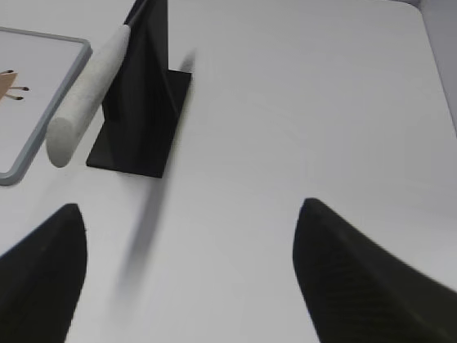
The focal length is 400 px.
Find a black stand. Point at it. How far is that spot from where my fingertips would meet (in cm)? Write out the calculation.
Where the fingertips would meet: at (193, 234), depth ~ 12.1 cm
Black stand: at (143, 103), depth ~ 39.6 cm
Ahead = object depth - fingertip depth = 39.6 - 12.1 = 27.5 cm
Right of the fingertips ~ -5.2 cm
Down from the fingertips ~ -7.1 cm
Straight-line distance = sqrt(ahead**2 + right**2 + down**2) = sqrt(27.5**2 + (-5.2)**2 + (-7.1)**2) = 28.9 cm
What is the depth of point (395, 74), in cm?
51.4
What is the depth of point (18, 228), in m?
0.363
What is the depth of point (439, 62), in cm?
52.5
